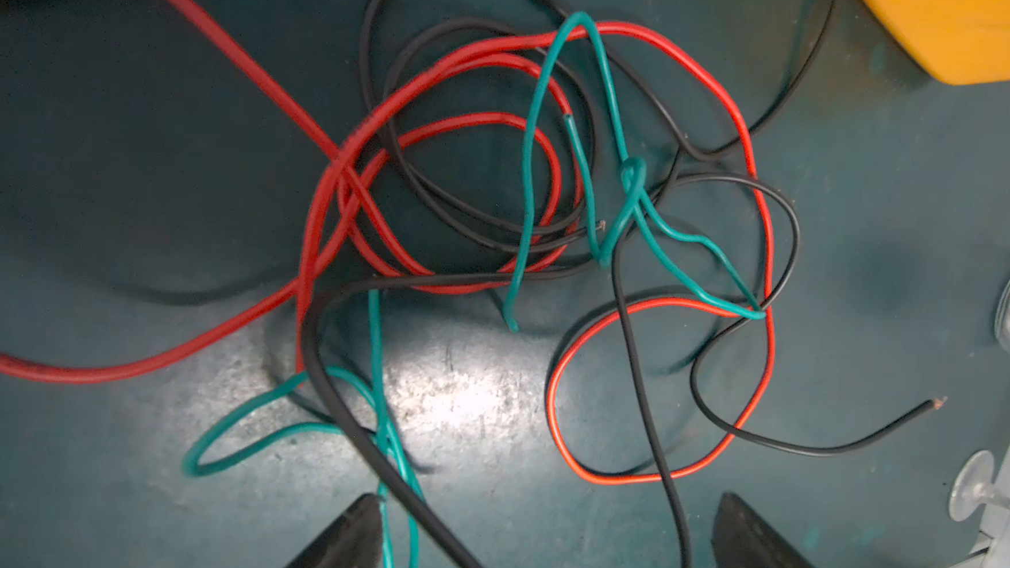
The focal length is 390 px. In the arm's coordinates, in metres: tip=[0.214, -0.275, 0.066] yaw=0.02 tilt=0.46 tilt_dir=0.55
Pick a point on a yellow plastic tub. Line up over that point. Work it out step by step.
Yellow plastic tub: at (986, 24)
Going straight down, the gripper lands at: (477, 403)
Offset right in the image ≈ 0.202 m
Offset up in the image ≈ 0.136 m
Image right, in the arm's axes = (cos(yaw), sin(yaw)) = (cos(0.02), sin(0.02)) = (1.000, 0.020)
Image up, in the arm's axes = (-sin(yaw), cos(yaw)) = (-0.020, 1.000)
Move = offset right × image right + offset up × image up = 0.202 × (1.000, 0.020) + 0.136 × (-0.020, 1.000) = (0.199, 0.140) m
New position = tip + move = (0.214, -0.275) + (0.199, 0.140) = (0.413, -0.135) m
Length of the move = √(0.199² + 0.140²) = 0.243 m
Lined up before the move (within 0.02 m)? 0.243 ≥ 0.02, so no
